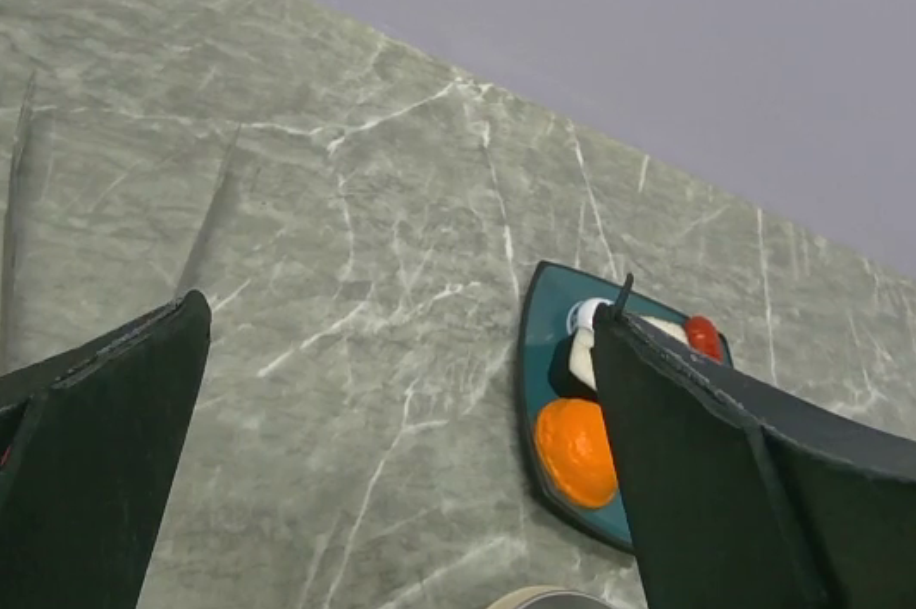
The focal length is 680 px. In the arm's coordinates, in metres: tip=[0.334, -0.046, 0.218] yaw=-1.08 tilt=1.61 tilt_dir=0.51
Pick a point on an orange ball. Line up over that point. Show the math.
Orange ball: pixel (570, 432)
Where the gripper would land: (193, 559)
Offset right in the image ≈ 0.178 m
Offset up in the image ≈ 0.081 m
Image right, in the arm's axes = (cos(yaw), sin(yaw)) = (cos(-1.08), sin(-1.08)) = (0.471, -0.882)
Image up, in the arm's axes = (-sin(yaw), cos(yaw)) = (0.882, 0.471)
Move = offset right * image right + offset up * image up = 0.178 * (0.471, -0.882) + 0.081 * (0.882, 0.471) = (0.155, -0.119) m
Goal = tip + move = (0.334, -0.046) + (0.155, -0.119) = (0.489, -0.165) m
Distance to move = sqrt(0.155^2 + (-0.119)^2) = 0.195 m
Lined up already (within 0.02 m)? 0.195 >= 0.02, so no
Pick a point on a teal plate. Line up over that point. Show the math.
Teal plate: pixel (558, 286)
Where the gripper would land: (193, 559)
Offset right in the image ≈ 0.195 m
Offset up in the image ≈ 0.196 m
Image right, in the arm's axes = (cos(yaw), sin(yaw)) = (cos(-1.08), sin(-1.08)) = (0.471, -0.882)
Image up, in the arm's axes = (-sin(yaw), cos(yaw)) = (0.882, 0.471)
Move = offset right * image right + offset up * image up = 0.195 * (0.471, -0.882) + 0.196 * (0.882, 0.471) = (0.265, -0.080) m
Goal = tip + move = (0.334, -0.046) + (0.265, -0.080) = (0.599, -0.126) m
Distance to move = sqrt(0.265^2 + (-0.080)^2) = 0.277 m
Lined up already (within 0.02 m)? 0.277 >= 0.02, so no
